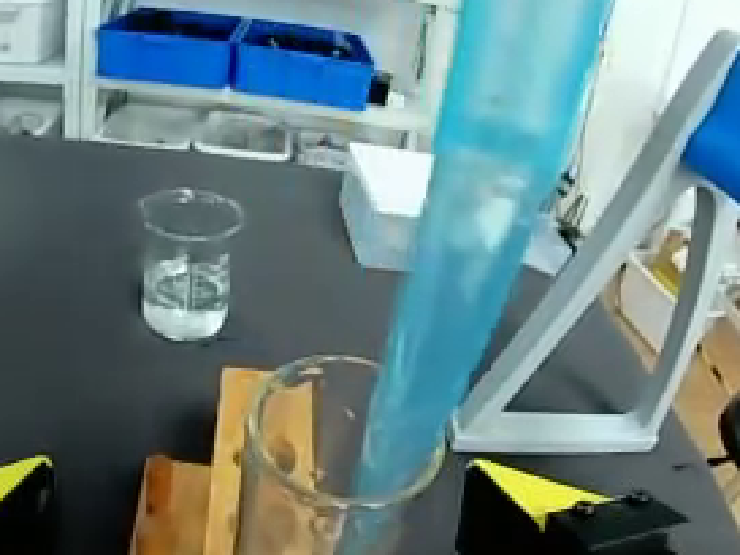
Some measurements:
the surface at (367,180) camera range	0.49 m
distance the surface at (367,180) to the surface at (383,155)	0.07 m
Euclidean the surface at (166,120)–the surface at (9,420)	1.90 m
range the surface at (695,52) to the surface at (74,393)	2.99 m
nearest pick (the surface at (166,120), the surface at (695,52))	the surface at (166,120)
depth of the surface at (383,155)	0.55 m
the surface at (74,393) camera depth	0.30 m
